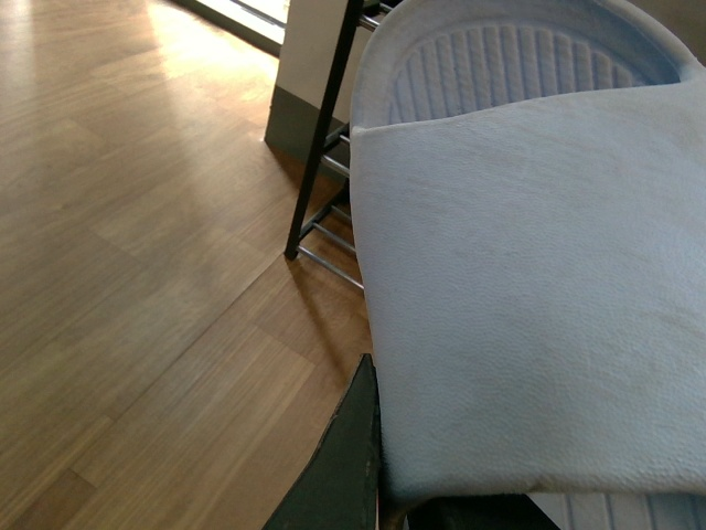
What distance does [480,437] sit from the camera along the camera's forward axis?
0.06 metres

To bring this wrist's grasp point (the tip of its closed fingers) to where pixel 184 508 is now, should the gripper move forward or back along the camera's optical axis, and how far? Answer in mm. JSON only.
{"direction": "forward", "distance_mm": 393}

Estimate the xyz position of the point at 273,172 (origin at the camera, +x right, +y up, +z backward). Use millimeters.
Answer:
(-169, 205, -925)

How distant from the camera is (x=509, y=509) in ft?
0.18

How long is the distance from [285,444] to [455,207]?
1.786 feet

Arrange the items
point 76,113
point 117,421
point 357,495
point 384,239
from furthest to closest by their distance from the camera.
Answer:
point 76,113 > point 117,421 > point 384,239 > point 357,495

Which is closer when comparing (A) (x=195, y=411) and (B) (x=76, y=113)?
(A) (x=195, y=411)

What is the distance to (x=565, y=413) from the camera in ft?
0.20

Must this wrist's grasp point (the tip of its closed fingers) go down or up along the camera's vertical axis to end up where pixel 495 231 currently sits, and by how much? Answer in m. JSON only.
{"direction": "up", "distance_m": 0.029}

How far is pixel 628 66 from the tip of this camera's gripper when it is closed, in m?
0.11

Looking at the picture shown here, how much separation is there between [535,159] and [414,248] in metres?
0.03

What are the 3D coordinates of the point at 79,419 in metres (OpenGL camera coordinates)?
(-0.328, -0.179, -0.523)

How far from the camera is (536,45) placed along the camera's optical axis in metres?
0.13

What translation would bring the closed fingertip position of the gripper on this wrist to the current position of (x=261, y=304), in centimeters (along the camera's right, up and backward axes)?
(-15.1, -3.0, -58.8)

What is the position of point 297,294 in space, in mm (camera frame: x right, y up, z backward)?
(-92, -39, -720)

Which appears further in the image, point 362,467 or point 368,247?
point 368,247

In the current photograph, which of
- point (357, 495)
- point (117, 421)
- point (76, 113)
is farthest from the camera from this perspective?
point (76, 113)

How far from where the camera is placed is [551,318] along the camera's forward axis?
6.8 centimetres

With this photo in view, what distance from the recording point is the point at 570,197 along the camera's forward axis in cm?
8.0

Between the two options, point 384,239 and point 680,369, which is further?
point 384,239

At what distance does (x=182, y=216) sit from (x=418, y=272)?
2.509ft

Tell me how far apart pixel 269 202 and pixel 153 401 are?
1.427 ft

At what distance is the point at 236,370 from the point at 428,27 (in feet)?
1.82

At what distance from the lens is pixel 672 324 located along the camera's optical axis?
6.6 centimetres

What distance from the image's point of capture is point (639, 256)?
7.2 cm

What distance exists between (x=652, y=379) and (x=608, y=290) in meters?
0.01

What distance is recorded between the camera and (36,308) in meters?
0.59
